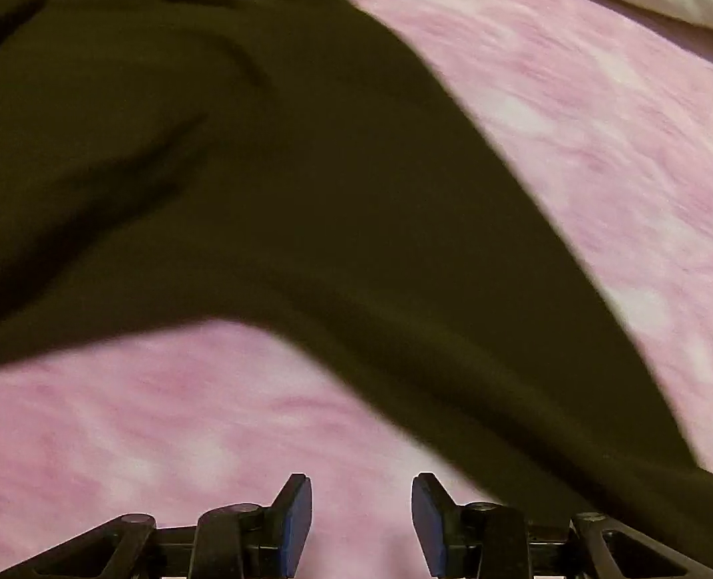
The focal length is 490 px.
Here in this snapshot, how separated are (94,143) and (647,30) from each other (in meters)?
0.56

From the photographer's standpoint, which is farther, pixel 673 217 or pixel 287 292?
pixel 673 217

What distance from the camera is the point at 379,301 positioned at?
0.26 metres

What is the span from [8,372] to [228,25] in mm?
306

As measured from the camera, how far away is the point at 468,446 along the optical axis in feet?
0.75

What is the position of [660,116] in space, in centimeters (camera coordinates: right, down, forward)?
(27.0, -16.8, 36.6)

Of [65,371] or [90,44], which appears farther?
[90,44]

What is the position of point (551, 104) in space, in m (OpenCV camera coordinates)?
(0.150, -0.150, 0.346)

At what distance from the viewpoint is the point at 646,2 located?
41.0 cm

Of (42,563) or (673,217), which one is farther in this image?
(673,217)

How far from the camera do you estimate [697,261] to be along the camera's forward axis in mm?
300

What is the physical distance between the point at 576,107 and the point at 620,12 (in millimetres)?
230

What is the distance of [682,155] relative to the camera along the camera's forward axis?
34.9 cm

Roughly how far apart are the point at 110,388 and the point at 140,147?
151 mm

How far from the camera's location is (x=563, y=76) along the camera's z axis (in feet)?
1.20

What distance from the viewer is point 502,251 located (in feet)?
0.92

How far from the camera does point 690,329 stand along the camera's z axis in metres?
0.27

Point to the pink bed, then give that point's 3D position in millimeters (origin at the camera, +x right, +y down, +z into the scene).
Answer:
(657,239), at (211, -44, 302)
